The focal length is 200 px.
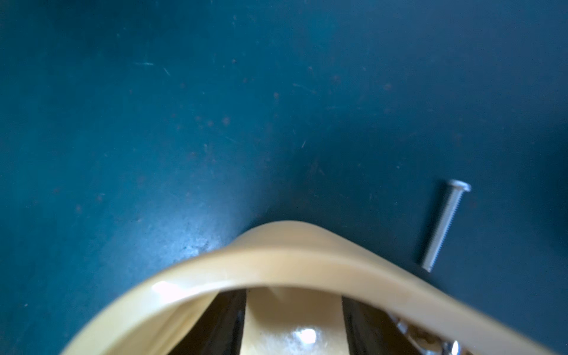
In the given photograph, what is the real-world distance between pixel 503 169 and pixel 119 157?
0.196m

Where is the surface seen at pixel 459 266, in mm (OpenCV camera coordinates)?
(86, 44, 100)

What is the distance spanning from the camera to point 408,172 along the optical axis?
10.0cm

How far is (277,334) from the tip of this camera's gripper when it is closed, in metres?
0.026

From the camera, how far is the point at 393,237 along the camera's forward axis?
0.100 m

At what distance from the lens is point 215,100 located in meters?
0.102

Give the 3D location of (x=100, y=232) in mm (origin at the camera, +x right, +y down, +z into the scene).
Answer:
(-98, 28, 103)

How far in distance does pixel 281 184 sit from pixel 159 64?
85mm

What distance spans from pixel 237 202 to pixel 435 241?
101mm

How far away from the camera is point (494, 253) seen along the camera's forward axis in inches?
3.93

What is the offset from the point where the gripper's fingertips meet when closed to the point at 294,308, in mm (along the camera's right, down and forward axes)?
(2, 12, 5)

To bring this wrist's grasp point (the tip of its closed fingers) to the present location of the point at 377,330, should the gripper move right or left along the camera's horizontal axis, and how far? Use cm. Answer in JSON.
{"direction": "right", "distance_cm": 2.7}

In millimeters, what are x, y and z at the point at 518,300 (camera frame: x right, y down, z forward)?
(115, 59, 100)

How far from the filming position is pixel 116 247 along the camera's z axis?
0.103 metres

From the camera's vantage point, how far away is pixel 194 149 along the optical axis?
102mm

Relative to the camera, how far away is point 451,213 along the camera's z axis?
9.9 centimetres

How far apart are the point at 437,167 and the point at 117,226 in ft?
0.545

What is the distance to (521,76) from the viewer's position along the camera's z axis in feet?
0.327

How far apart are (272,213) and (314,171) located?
2.9 centimetres

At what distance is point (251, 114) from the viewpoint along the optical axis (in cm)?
10.2

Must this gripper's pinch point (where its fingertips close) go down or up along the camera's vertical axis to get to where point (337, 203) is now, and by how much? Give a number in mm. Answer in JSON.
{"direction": "up", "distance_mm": 37}

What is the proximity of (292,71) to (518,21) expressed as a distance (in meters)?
0.116
